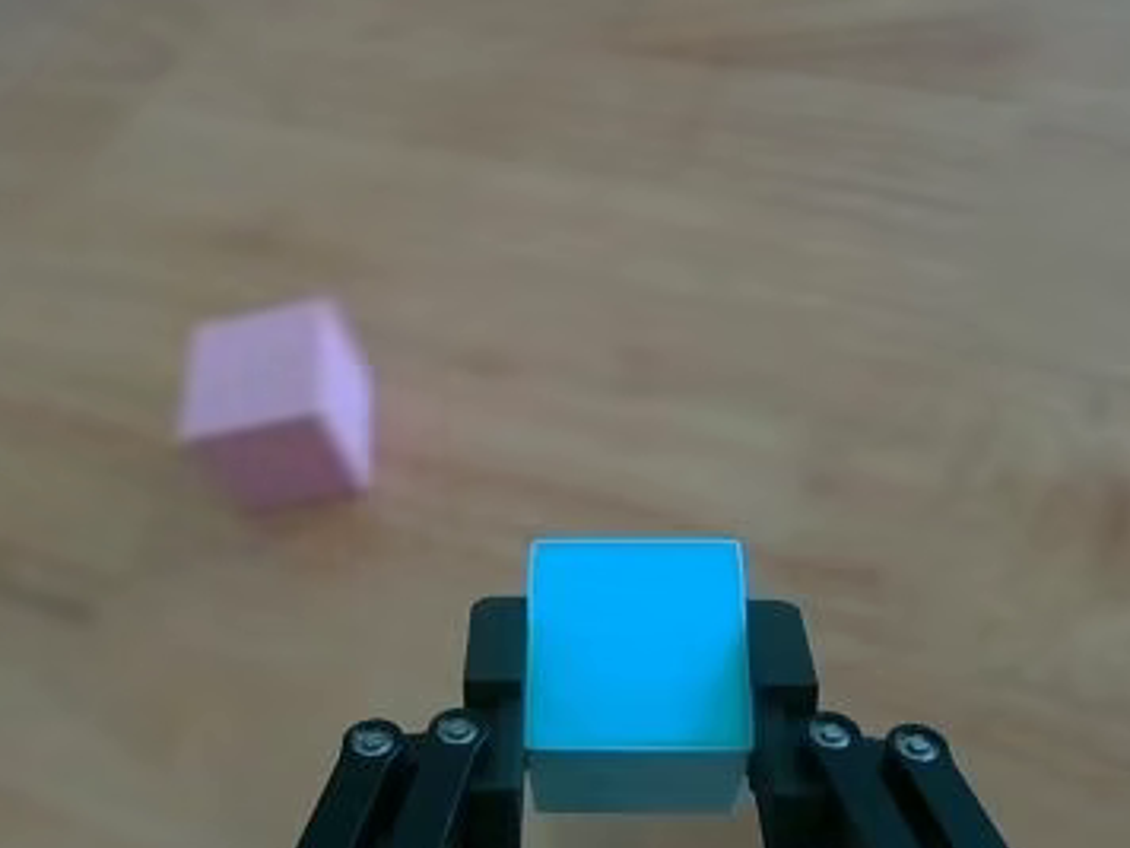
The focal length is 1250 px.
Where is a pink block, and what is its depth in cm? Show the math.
Location: (280, 401)
Edge pixels: (262, 311), (288, 507)
Size in pixels = √((288 − 262)² + (507 − 311)²) = 198 px
Physical size ≈ 4.2 cm
Distance from the camera = focal length × physical size ÷ size in pixels = 1250 × 4.2 ÷ 198 = 26.5 cm
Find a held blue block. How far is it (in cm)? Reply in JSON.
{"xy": [636, 671], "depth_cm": 16.3}
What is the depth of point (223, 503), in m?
0.273
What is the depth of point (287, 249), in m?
0.320
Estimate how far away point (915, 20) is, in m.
0.328
